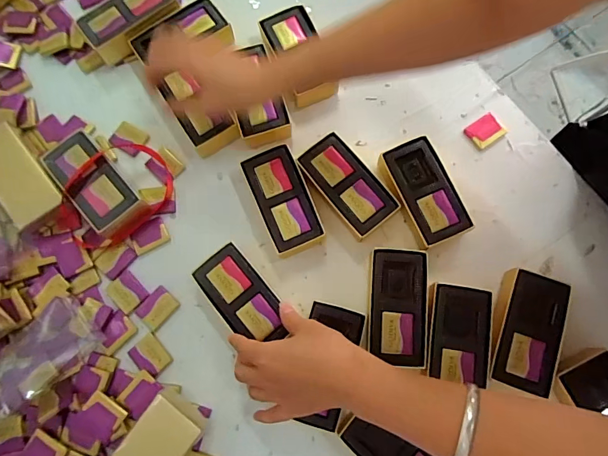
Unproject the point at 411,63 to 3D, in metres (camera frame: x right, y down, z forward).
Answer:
(0.093, -0.142, 0.334)

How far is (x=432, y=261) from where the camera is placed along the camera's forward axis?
1.390ft

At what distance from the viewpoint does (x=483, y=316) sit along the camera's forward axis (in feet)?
1.256

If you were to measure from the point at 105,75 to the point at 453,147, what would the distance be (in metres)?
0.444

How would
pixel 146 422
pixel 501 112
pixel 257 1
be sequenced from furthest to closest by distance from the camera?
pixel 257 1
pixel 501 112
pixel 146 422

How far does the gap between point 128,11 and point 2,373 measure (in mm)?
431

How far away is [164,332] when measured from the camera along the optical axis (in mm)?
413

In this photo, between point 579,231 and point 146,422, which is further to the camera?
point 579,231

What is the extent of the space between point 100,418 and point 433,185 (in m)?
0.408

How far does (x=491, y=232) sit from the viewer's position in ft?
1.412

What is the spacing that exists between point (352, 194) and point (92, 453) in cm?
36.6

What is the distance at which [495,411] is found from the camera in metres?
0.237

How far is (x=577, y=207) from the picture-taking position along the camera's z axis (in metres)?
0.430

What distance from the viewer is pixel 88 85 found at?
496 mm

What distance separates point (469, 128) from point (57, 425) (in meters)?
0.541

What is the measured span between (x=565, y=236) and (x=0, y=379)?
617mm

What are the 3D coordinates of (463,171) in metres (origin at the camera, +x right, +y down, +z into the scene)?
(0.185, -0.066, 0.450)

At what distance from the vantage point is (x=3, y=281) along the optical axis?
1.376 ft

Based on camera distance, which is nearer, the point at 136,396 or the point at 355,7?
the point at 136,396

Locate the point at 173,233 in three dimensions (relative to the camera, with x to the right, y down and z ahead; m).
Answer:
(-0.149, 0.007, 0.442)

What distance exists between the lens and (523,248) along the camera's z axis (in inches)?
16.75

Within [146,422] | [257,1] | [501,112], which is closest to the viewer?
[146,422]

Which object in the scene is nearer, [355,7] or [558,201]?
[558,201]
